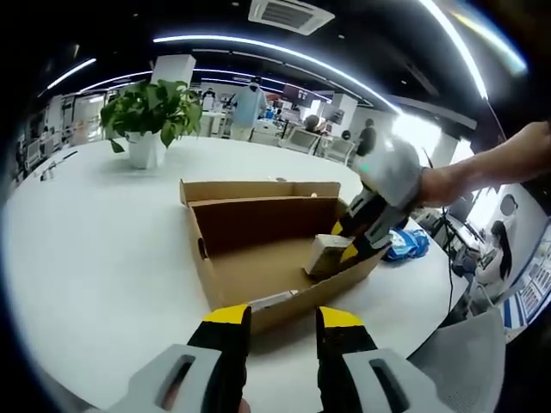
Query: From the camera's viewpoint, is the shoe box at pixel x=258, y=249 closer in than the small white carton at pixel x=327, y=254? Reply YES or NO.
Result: NO
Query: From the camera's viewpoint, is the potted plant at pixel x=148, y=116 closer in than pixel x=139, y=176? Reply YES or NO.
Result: YES
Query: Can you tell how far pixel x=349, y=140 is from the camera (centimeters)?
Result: Looks like 287.1 centimeters.
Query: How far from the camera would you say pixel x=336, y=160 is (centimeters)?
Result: About 304.5 centimeters.
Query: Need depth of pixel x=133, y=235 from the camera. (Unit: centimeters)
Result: It's roughly 24.0 centimeters from the lens.
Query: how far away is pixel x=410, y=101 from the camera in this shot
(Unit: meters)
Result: 2.867 meters or so.
